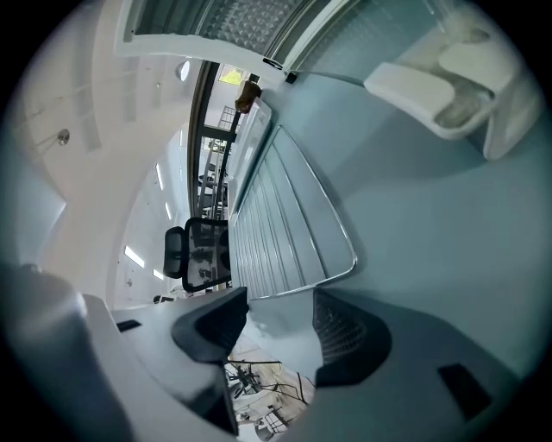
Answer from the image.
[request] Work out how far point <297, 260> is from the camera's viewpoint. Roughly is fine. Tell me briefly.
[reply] About 130mm.
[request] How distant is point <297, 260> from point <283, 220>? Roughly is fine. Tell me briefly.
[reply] Straight line: 52mm.
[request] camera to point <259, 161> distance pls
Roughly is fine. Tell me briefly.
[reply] Looks like 239mm.
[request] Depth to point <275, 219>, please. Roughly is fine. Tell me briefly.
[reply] The depth is 176mm.
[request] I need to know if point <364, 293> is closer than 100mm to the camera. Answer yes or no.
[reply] Yes.
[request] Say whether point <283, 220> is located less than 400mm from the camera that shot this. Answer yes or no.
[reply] Yes.
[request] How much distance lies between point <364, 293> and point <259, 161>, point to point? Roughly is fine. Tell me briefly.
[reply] My estimate is 257mm.
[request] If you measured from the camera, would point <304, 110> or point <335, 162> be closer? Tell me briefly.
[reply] The nearer one is point <335, 162>.
